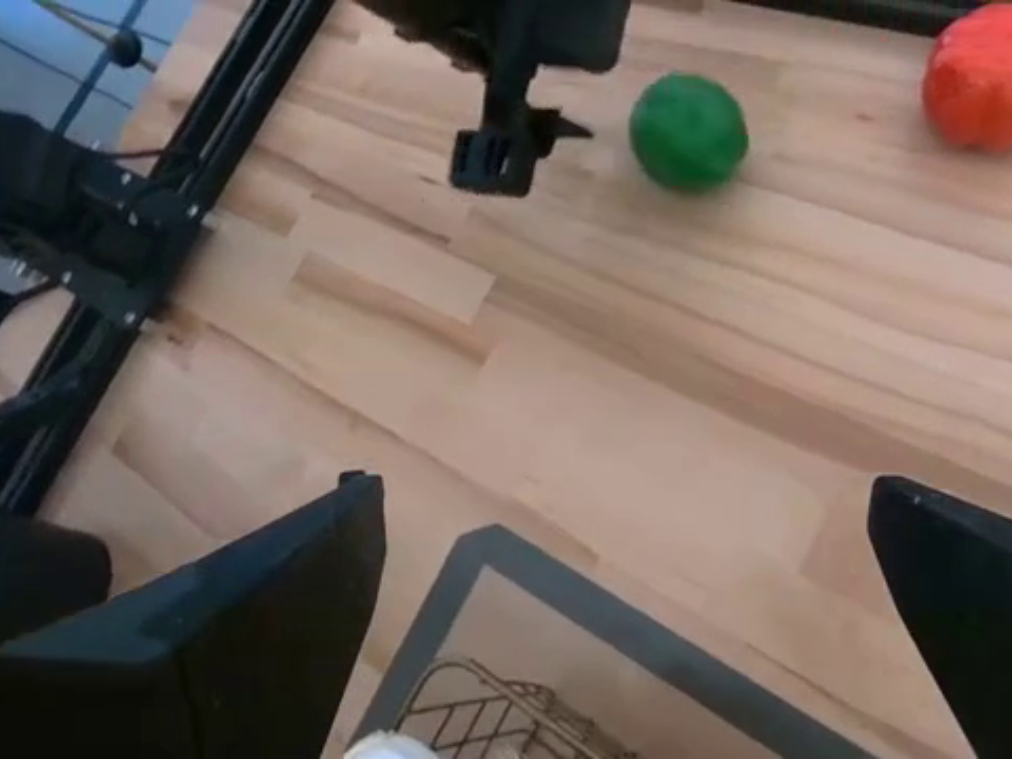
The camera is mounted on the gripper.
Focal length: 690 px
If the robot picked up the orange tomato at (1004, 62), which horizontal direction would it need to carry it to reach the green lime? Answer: left
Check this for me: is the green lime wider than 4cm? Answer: Yes.
